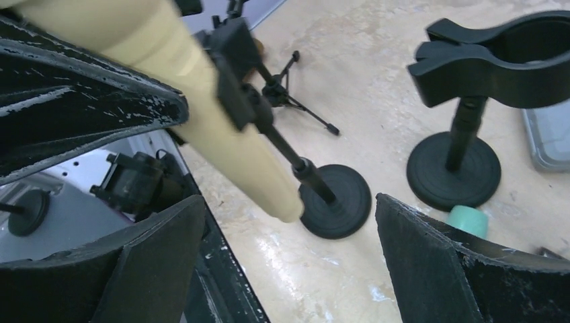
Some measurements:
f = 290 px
Input: Point (554, 39) or point (297, 37), which one's closer?
Output: point (554, 39)
Input: Is point (495, 193) more than 80 cm from where the picture was taken? (yes/no)
Output: no
Input: Guess how far point (543, 261) is from the lens.
Output: 6.5 cm
Input: From where this photo was taken, how far away is point (111, 58)?
Output: 10.8 cm
Input: Let me know the depth of point (446, 133).
Output: 39.5 cm
